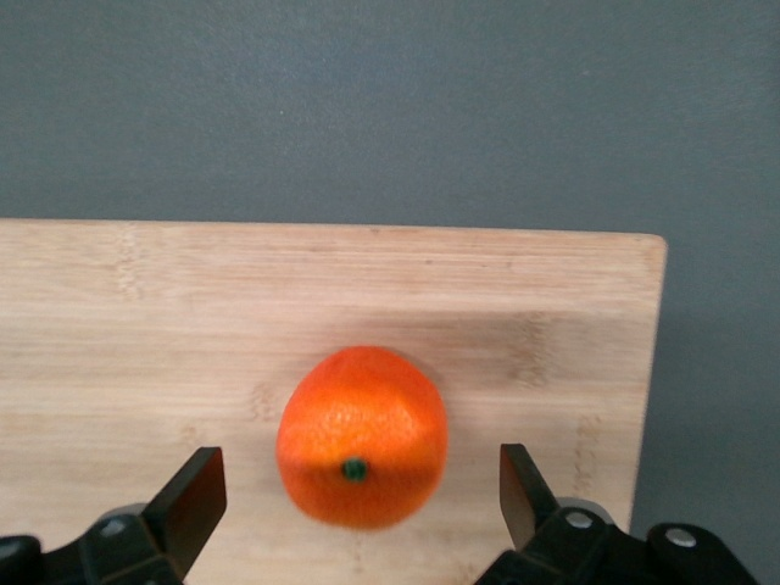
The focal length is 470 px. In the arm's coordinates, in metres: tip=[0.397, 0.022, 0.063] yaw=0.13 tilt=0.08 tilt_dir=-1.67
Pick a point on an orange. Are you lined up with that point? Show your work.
Orange: pixel (362, 427)
Going straight down, the gripper lands at: (365, 463)
Gap right in the image ~ 0.000 m
Gap up in the image ~ 0.014 m
Image right, in the arm's axes = (cos(yaw), sin(yaw)) = (cos(0.13), sin(0.13)) = (0.992, 0.130)
Image up, in the arm's axes = (-sin(yaw), cos(yaw)) = (-0.130, 0.992)
Move = gap right * image right + gap up * image up = 0.000 * (0.992, 0.130) + 0.014 * (-0.130, 0.992) = (-0.002, 0.014) m
Goal = tip + move = (0.397, 0.022) + (-0.002, 0.014) = (0.395, 0.036) m
Distance to move = sqrt((-0.002)**2 + 0.014**2) = 0.014 m
Lined up (within 0.02 m)? 0.014 < 0.02, so yes
